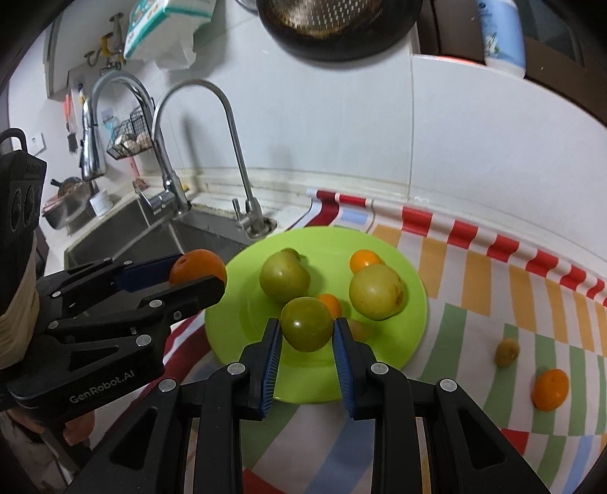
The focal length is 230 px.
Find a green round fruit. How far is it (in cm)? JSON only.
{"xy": [306, 321], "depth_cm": 10.9}
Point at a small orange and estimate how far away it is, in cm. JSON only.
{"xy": [363, 258], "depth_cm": 23.3}
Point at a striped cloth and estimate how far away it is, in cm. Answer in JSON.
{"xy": [492, 287], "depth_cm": 21.6}
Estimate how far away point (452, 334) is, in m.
0.185
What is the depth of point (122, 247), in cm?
44.5
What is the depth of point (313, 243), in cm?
29.3
